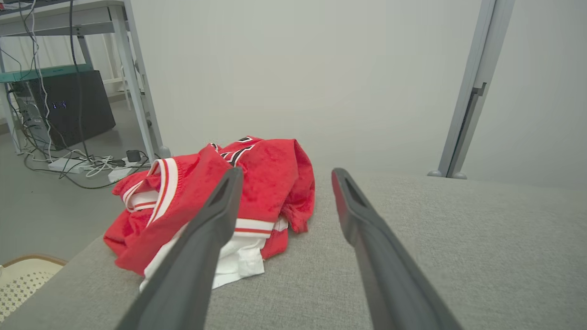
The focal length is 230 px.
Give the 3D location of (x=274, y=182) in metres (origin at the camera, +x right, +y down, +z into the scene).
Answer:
(-0.022, 0.021, 0.271)

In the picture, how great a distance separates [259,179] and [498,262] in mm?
277

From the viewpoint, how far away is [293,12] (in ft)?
1.988

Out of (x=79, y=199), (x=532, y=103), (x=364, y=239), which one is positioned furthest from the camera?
(x=79, y=199)

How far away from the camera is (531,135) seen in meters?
0.598

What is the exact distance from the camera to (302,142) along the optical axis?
30.15 inches

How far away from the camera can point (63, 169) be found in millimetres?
1205

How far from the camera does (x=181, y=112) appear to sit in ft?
2.723

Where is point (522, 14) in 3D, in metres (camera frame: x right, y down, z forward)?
(0.524, -0.346, 0.495)

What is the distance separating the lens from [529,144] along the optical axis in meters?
0.608

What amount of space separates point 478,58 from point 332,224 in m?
0.590

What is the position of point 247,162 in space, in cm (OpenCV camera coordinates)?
(-5.3, -0.3, 26.8)

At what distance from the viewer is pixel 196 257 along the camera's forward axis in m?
0.066

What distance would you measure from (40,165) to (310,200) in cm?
179.1

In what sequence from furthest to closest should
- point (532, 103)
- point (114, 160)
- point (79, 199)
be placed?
1. point (114, 160)
2. point (79, 199)
3. point (532, 103)

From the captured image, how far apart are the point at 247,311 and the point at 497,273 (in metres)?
0.254

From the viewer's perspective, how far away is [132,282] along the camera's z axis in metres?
0.238

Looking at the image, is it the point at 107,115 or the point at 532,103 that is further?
the point at 107,115

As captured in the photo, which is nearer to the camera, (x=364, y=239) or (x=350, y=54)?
(x=364, y=239)

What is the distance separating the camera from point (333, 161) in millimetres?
768

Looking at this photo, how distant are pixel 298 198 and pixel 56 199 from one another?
128.1 cm

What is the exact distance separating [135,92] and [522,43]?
1.226 meters

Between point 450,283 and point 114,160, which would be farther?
point 114,160
